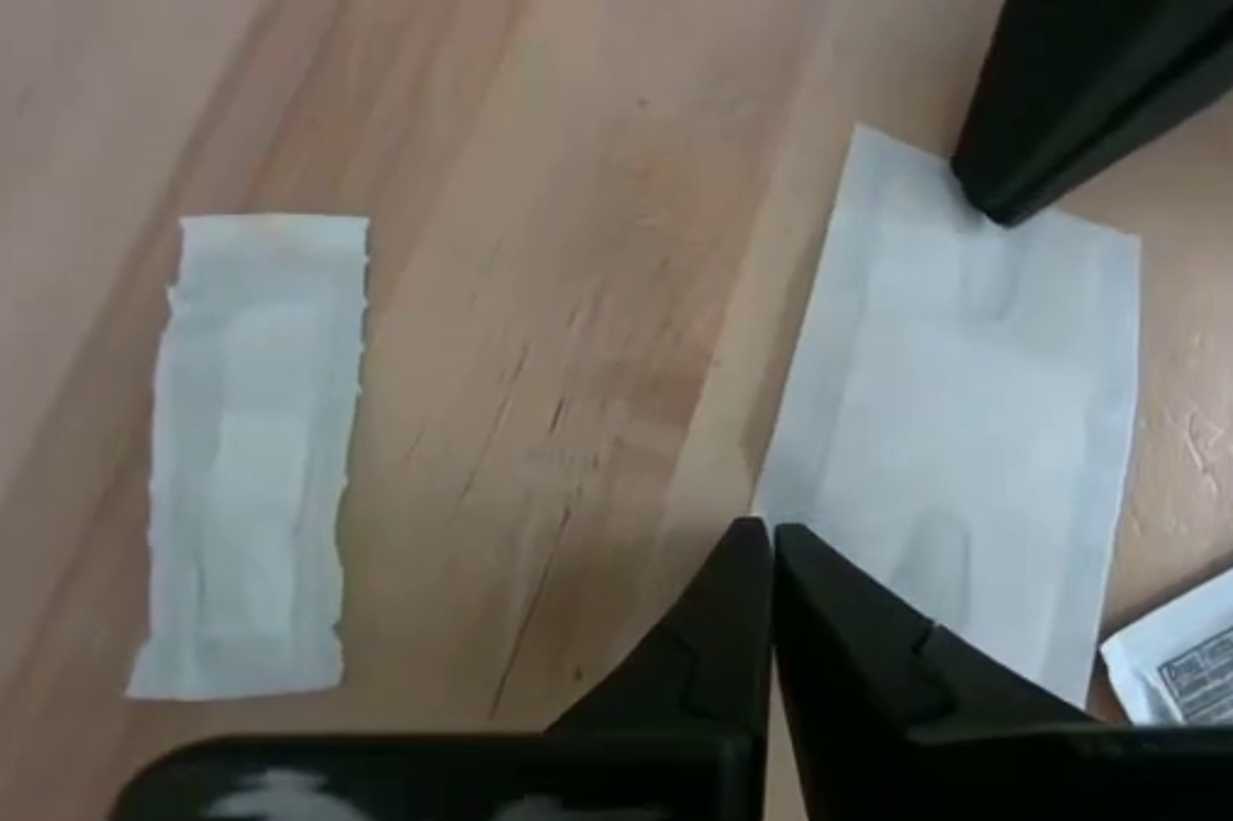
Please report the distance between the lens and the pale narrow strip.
That's 10.4 cm.
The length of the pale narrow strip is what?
6.4 cm.
